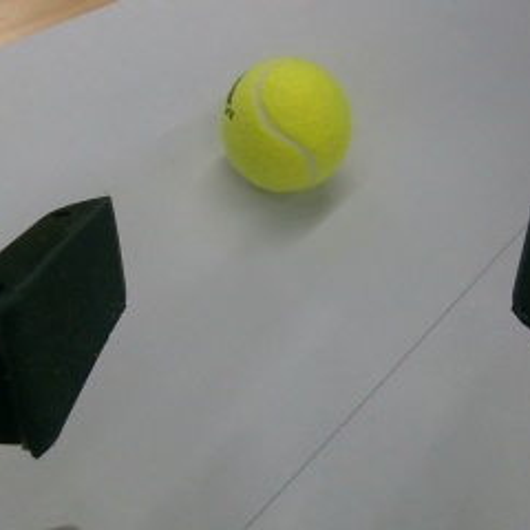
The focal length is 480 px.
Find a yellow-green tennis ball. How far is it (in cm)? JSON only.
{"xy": [288, 113], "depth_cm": 21.7}
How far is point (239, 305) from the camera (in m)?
0.229
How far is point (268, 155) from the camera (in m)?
0.223
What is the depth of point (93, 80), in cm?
29.1
